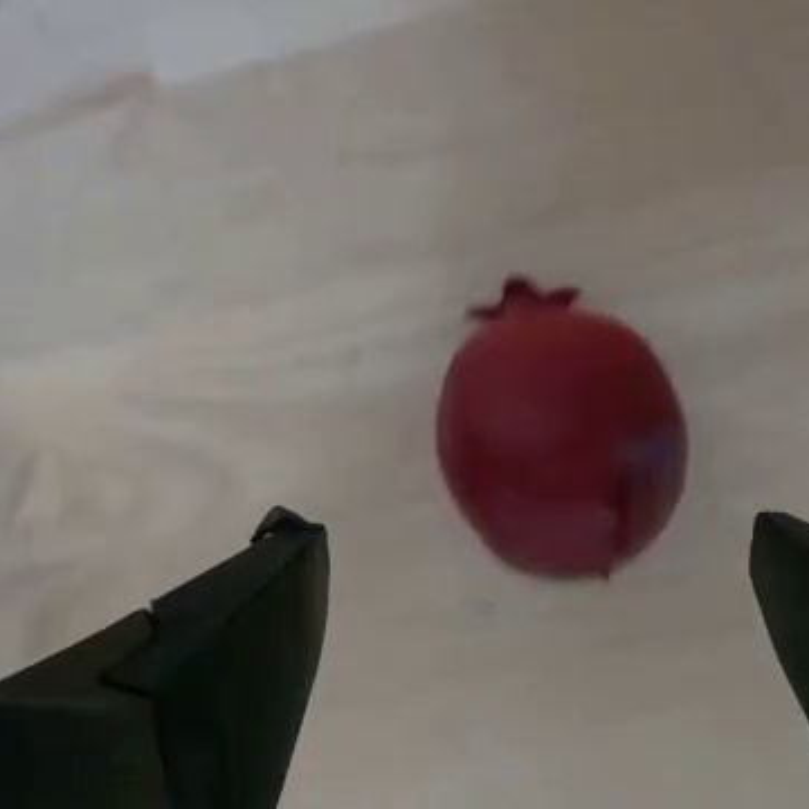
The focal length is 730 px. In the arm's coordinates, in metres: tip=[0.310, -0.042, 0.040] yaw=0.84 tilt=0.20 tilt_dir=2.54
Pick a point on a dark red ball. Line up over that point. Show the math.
Dark red ball: at (560, 439)
Going straight down, the gripper lands at: (533, 514)
Error right in the picture ~ 0.004 m
Error up in the picture ~ 0.012 m
Picture right, in the arm's axes = (cos(yaw), sin(yaw)) = (cos(0.84), sin(0.84)) = (0.667, 0.745)
Picture up, in the arm's axes = (-sin(yaw), cos(yaw)) = (-0.745, 0.667)
Move = error right * picture right + error up * picture up = 0.004 * (0.667, 0.745) + 0.012 * (-0.745, 0.667) = (-0.006, 0.011) m
New position = tip + move = (0.310, -0.042) + (-0.006, 0.011) = (0.304, -0.031) m
Length of the move = sqrt((-0.006)**2 + 0.011**2) = 0.013 m
Lined up before the move (within 0.02 m)? 0.013 < 0.02, so yes
